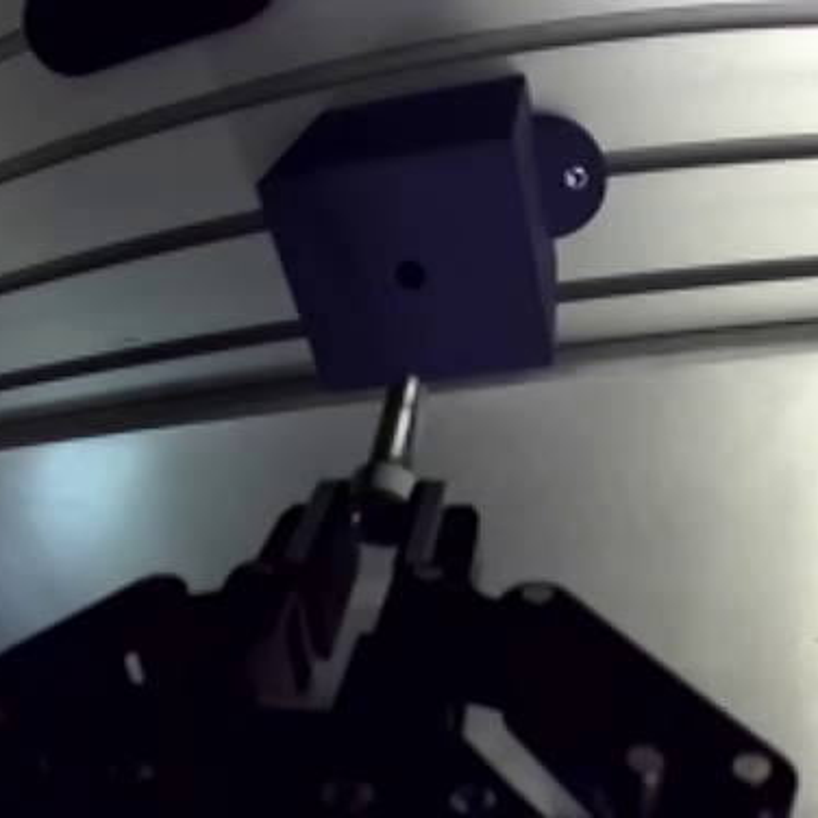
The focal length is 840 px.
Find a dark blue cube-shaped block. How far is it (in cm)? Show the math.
Location: (401, 205)
Edges: (283, 259), (541, 219)
Size in the image = sqrt((541 - 283)^2 + (259 - 219)^2) = 261 px
Real size: about 7.6 cm
Distance from the camera = focal length * real size / size in the image = 840 * 7.6 / 261 = 24.5 cm
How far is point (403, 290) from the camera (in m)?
0.240
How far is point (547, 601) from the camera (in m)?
0.126
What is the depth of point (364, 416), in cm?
34.7
